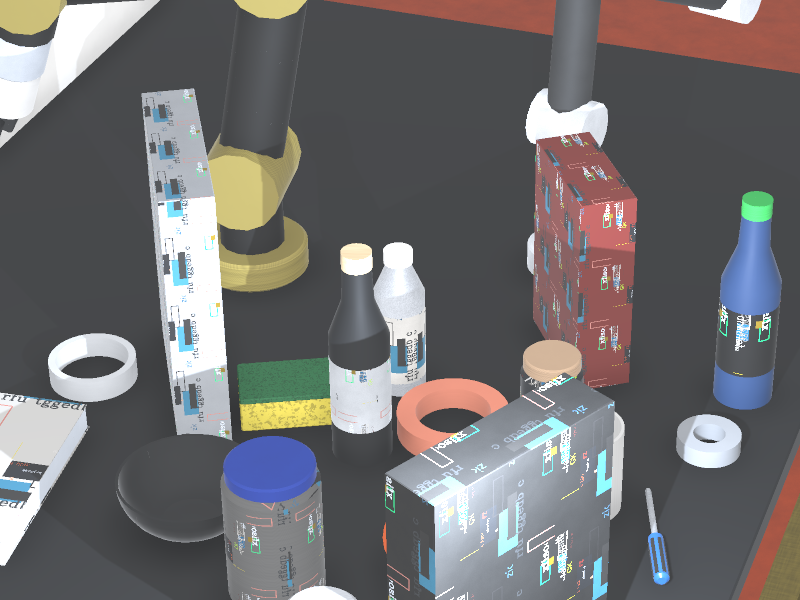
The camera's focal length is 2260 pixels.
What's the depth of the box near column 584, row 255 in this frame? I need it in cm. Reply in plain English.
The camera is separated from the box near column 584, row 255 by 224 centimetres.
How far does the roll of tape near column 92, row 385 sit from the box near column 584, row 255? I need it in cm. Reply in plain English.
The vector from the box near column 584, row 255 to the roll of tape near column 92, row 385 has a length of 52 centimetres.
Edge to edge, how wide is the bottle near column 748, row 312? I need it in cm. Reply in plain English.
Side to side, the width of the bottle near column 748, row 312 is about 6 centimetres.
